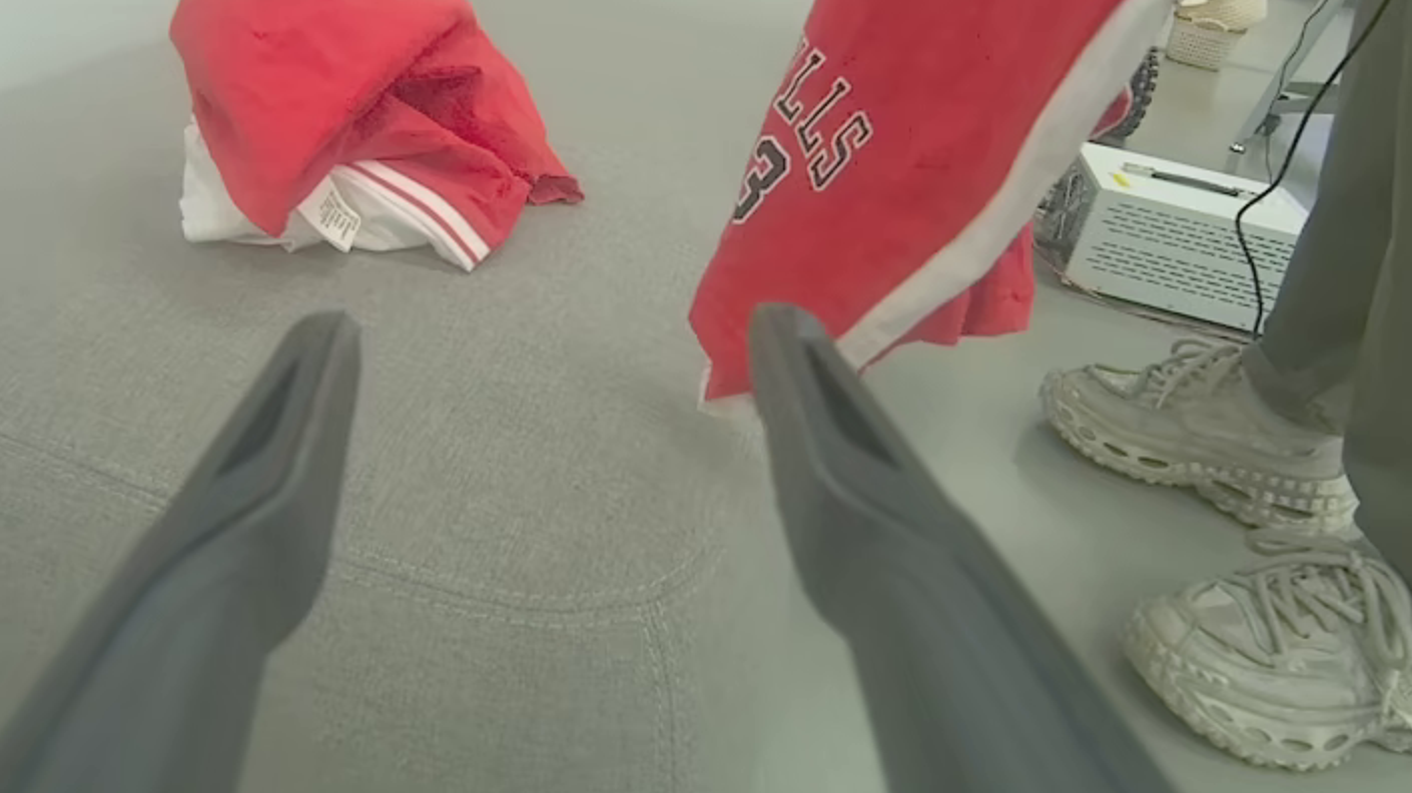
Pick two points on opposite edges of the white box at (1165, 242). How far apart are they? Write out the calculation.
Physical size ≈ 20.4 cm
Edges: (1149, 309), (1186, 164)
Size in the image = sqrt((1186 - 1149)^2 + (309 - 164)^2) = 150 px
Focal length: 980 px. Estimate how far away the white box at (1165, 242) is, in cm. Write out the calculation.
Depth = focal length * physical size / size in the image = 980 * 20.4 / 150 = 133.3 cm
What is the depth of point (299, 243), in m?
0.445
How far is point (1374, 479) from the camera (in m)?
0.660
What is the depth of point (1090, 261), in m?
1.361
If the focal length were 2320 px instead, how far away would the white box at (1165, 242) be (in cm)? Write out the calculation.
Depth = focal length * physical size / size in the image = 2320 * 20.4 / 150 = 315.5 cm
